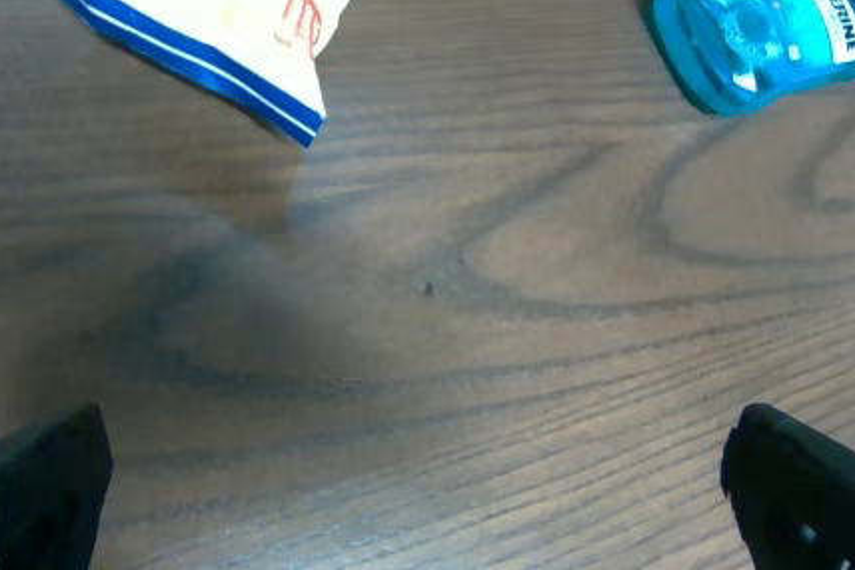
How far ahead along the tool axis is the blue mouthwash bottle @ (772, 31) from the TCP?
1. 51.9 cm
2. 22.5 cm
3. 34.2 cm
2.
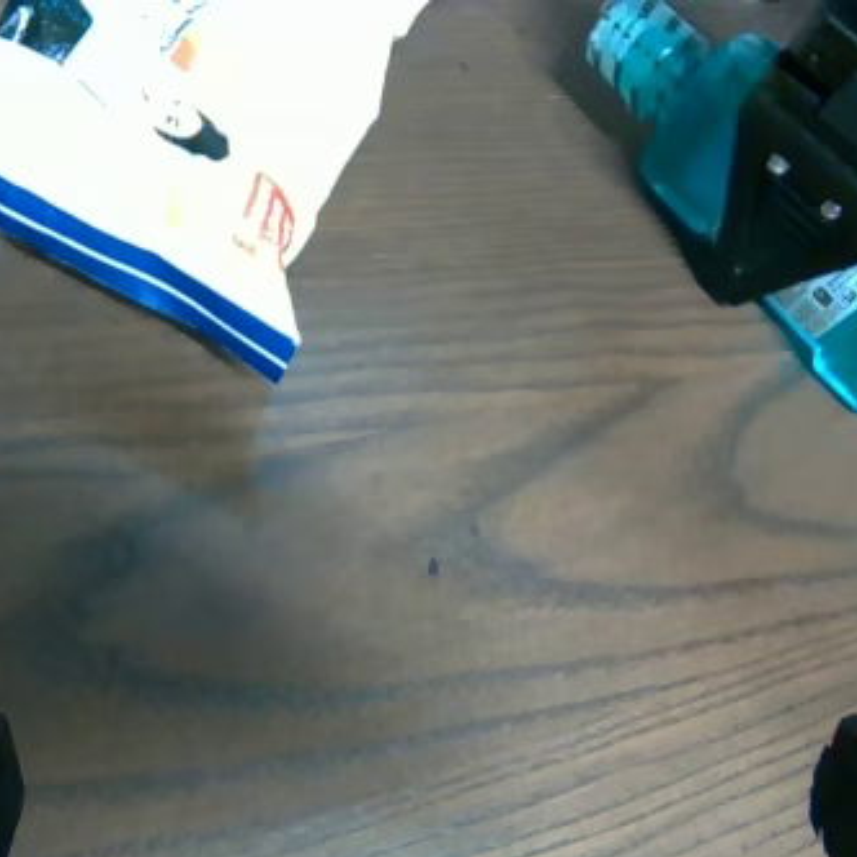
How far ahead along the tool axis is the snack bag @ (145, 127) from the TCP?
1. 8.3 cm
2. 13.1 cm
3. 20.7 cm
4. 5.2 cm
2.
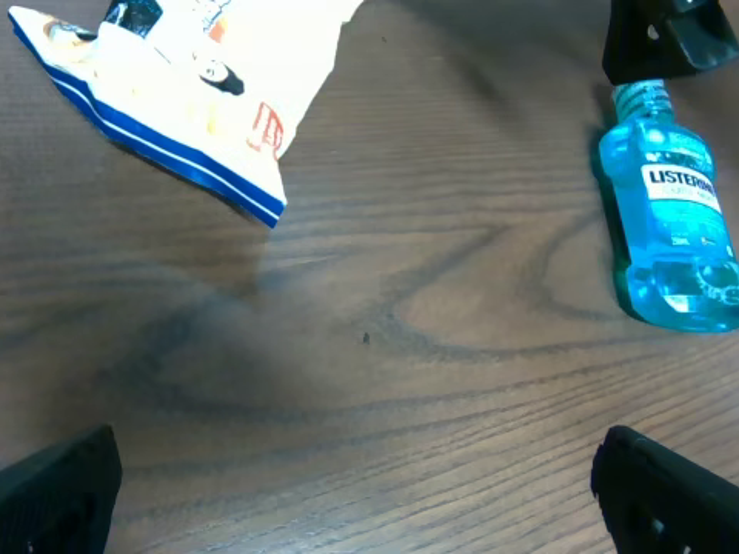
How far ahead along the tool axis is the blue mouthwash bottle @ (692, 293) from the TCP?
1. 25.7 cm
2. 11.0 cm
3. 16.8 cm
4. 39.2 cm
3.
